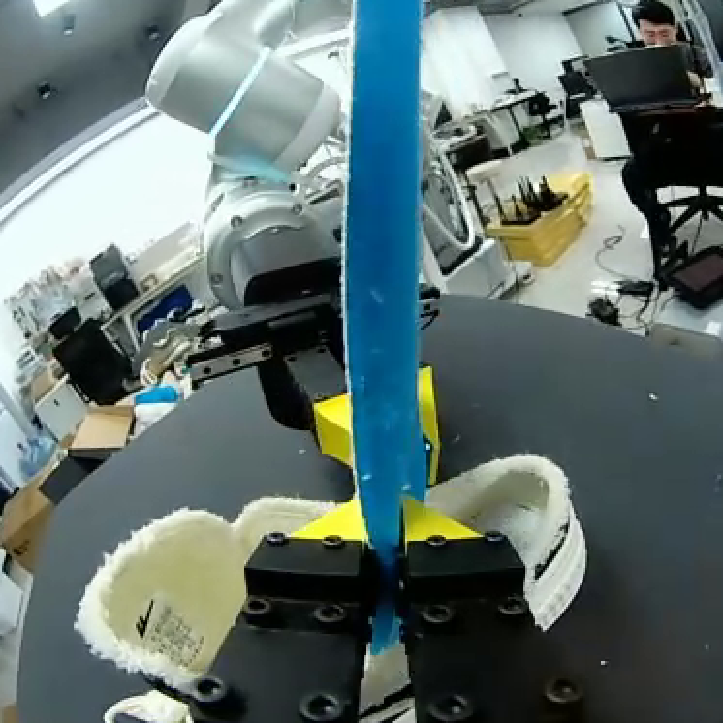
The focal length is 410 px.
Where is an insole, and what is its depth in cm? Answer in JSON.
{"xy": [388, 188], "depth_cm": 6.0}
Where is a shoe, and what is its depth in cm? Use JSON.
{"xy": [169, 584], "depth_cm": 10.9}
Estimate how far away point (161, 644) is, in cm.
9.3
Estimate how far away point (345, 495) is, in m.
0.274
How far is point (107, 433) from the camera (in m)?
1.118
